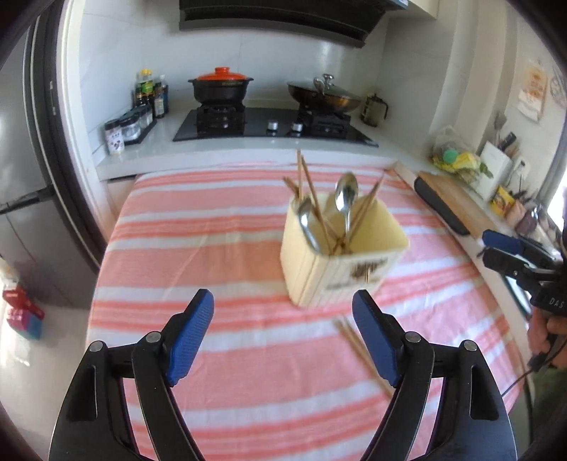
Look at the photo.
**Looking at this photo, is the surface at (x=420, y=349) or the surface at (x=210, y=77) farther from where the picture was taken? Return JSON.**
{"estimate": "surface at (x=210, y=77)"}

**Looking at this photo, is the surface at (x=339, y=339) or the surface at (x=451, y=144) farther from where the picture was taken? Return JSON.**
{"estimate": "surface at (x=451, y=144)"}

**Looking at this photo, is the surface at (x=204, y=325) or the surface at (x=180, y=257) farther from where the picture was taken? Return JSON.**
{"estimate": "surface at (x=180, y=257)"}

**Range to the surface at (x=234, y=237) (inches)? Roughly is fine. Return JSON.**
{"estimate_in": 16}

